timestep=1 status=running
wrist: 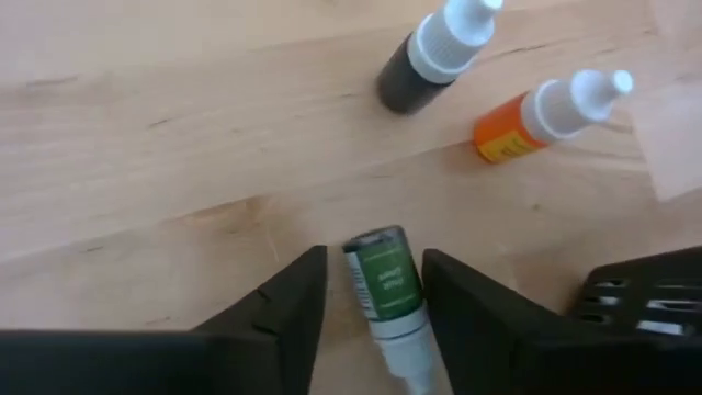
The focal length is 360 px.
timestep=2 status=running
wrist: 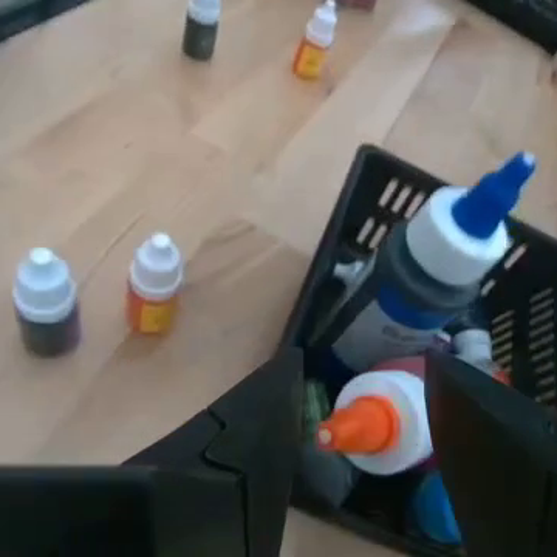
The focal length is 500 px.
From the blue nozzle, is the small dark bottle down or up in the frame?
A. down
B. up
A
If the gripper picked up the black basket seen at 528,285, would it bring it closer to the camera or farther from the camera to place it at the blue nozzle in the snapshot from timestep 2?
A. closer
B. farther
A
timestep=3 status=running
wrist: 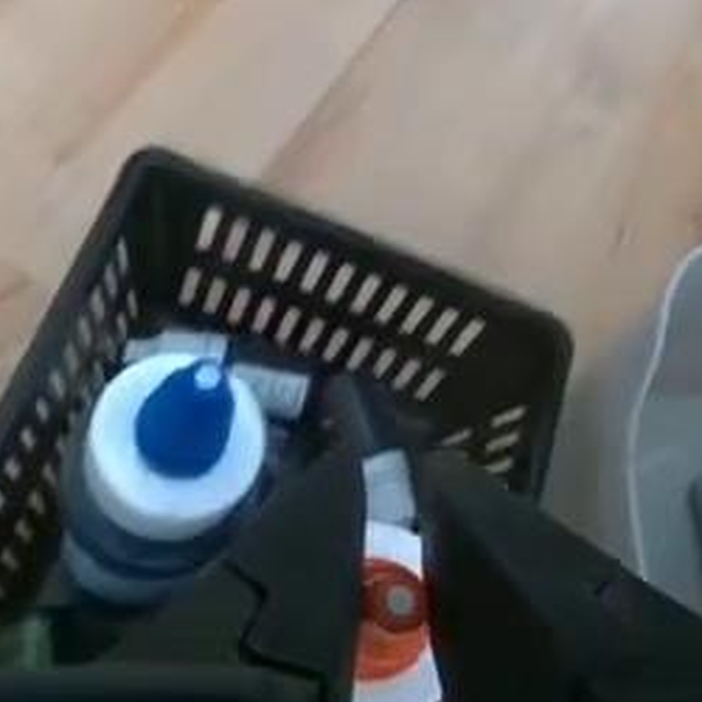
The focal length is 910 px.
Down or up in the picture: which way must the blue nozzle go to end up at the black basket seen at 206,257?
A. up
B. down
A
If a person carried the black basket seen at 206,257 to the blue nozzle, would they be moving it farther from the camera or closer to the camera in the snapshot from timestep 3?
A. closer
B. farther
A
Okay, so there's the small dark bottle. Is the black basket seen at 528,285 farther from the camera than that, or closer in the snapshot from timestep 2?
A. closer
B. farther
B
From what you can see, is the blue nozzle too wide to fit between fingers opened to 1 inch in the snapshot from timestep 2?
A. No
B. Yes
A
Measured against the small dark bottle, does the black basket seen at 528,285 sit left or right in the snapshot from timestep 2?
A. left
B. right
B
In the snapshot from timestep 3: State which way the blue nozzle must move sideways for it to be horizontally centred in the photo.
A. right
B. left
A
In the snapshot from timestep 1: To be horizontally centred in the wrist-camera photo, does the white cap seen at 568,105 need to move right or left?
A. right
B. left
B
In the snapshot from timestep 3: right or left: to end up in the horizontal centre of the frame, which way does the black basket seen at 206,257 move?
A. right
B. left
A
